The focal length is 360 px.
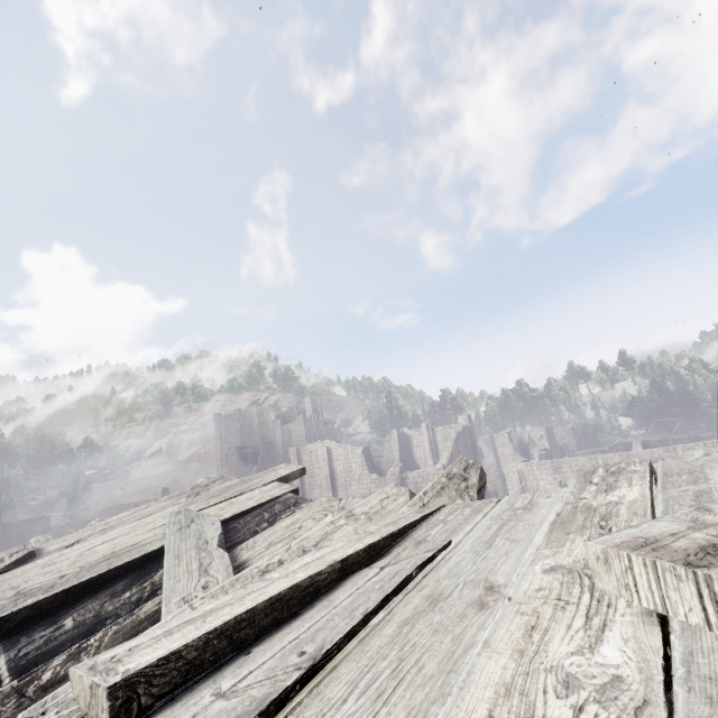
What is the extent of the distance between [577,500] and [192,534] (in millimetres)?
3761

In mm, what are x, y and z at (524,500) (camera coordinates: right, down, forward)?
(1393, 1194, 3021)

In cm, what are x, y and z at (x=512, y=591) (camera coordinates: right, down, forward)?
(68, 104, 160)

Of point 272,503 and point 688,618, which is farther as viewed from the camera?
point 272,503

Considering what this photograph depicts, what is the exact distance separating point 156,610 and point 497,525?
287 cm

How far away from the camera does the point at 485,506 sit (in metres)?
3.22

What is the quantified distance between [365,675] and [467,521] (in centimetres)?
181

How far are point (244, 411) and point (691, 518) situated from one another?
7857 centimetres

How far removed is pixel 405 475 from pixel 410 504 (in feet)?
112

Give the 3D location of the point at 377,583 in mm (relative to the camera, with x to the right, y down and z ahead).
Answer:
(108, 1317, 2102)

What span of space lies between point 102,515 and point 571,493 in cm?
7113

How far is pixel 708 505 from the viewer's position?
1.31m

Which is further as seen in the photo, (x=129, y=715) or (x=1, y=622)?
(x=1, y=622)

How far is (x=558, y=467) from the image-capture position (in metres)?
30.6

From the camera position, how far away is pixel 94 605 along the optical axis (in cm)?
316

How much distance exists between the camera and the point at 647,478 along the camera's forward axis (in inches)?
99.3

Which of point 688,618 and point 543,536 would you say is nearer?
point 688,618

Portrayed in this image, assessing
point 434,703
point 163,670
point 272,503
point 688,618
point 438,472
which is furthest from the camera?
point 438,472

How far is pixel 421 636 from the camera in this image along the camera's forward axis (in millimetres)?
1501

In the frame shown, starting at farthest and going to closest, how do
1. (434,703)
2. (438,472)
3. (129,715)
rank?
(438,472) → (129,715) → (434,703)

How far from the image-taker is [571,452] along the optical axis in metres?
54.9

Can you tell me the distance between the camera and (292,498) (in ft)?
16.1

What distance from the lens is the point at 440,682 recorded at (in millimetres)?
1201
